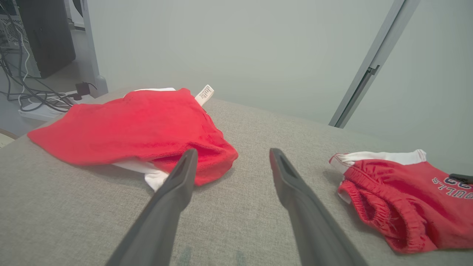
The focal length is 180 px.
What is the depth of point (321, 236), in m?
0.058
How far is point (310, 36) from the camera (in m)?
0.570
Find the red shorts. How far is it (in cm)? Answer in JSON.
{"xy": [402, 199], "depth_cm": 18.5}
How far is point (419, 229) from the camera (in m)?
0.170
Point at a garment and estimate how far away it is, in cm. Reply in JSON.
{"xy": [129, 125], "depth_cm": 22.9}
